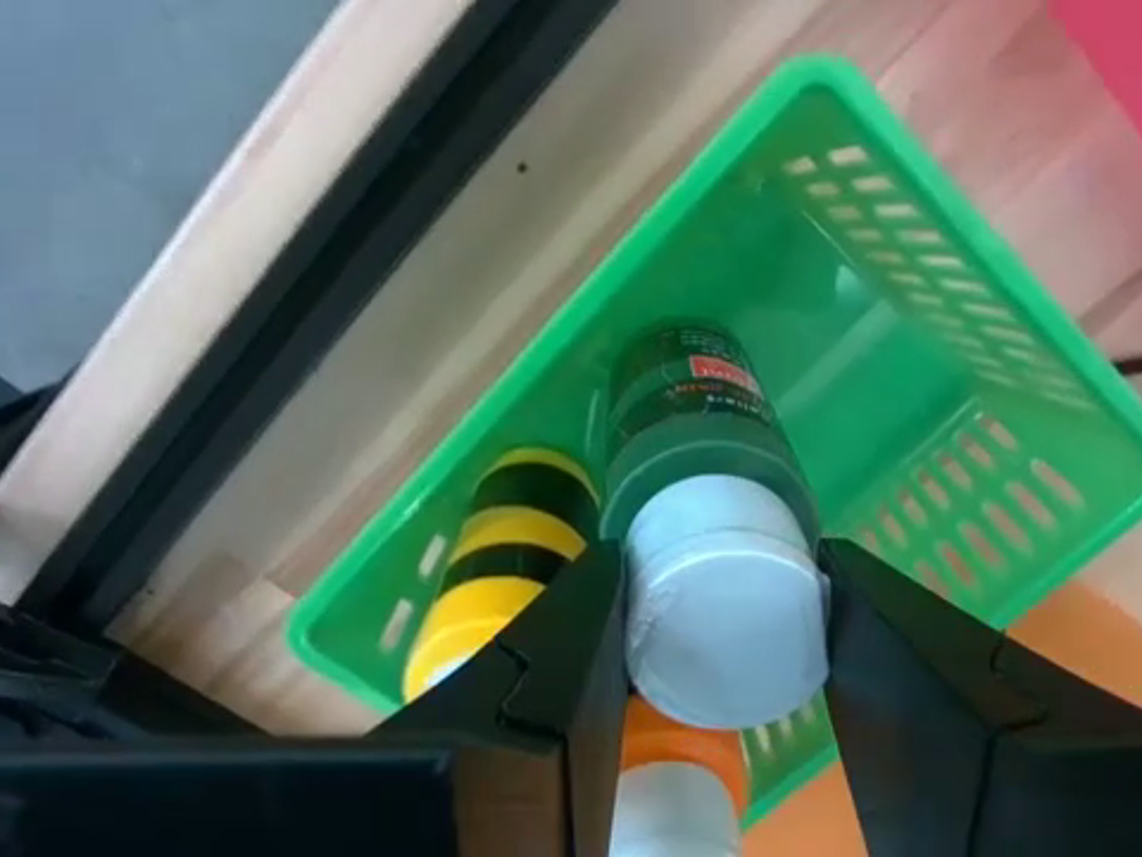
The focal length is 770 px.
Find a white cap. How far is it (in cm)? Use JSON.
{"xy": [724, 608], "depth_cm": 9.2}
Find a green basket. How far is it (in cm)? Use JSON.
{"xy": [988, 453], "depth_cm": 18.7}
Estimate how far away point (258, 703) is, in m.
0.231
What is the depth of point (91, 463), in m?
0.196
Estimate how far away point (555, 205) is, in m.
0.180
